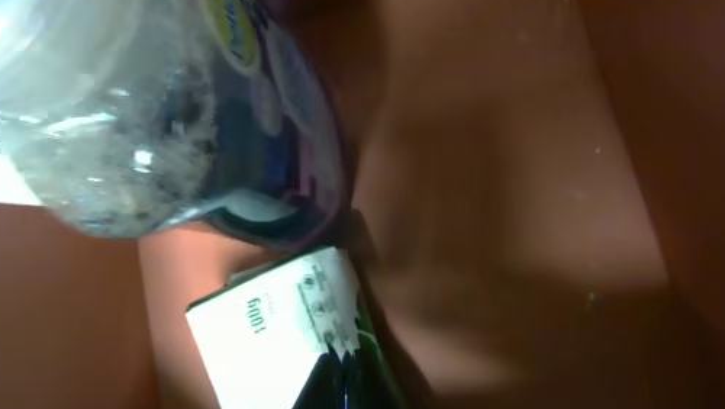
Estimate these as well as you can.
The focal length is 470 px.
Estimate depth: the spot at (683, 348). I need it in mm. Format: JSON
Answer: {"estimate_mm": 142}
Based on this photo, what's the distance between the container floor at (496, 176) and the spot at (505, 276) in mm? Format: JSON
Answer: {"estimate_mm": 34}
